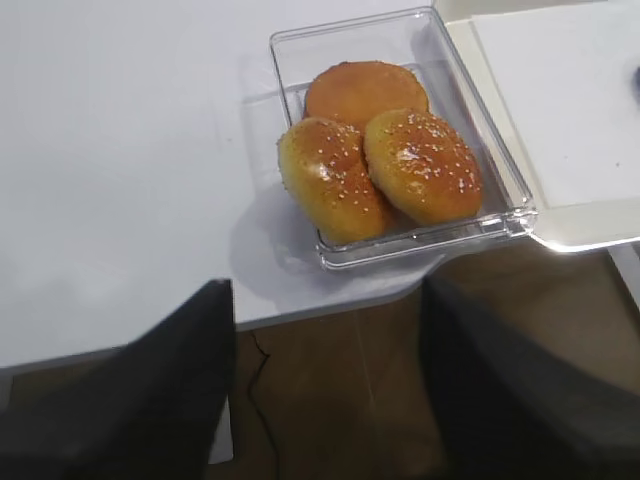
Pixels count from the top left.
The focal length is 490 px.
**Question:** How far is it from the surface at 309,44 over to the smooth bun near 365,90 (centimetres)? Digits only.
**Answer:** 11.0

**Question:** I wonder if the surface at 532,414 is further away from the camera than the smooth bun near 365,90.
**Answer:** no

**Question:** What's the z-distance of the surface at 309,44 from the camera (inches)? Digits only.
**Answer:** 17.5

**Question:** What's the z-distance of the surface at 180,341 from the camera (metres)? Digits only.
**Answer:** 0.086

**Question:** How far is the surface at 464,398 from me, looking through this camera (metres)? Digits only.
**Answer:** 0.090

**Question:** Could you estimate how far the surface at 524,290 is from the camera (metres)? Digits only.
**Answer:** 1.188

